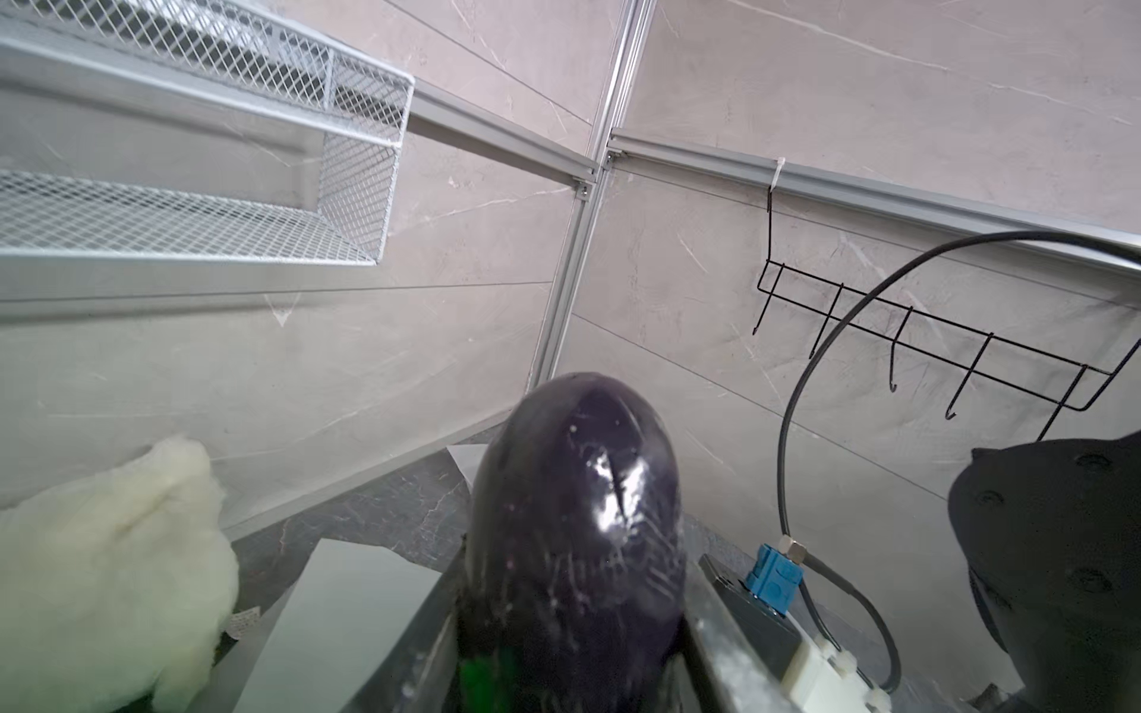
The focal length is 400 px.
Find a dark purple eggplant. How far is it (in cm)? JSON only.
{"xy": [573, 524], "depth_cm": 6.2}
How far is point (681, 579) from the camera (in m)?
0.067
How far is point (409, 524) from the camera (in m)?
0.458
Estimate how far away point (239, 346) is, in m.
0.362
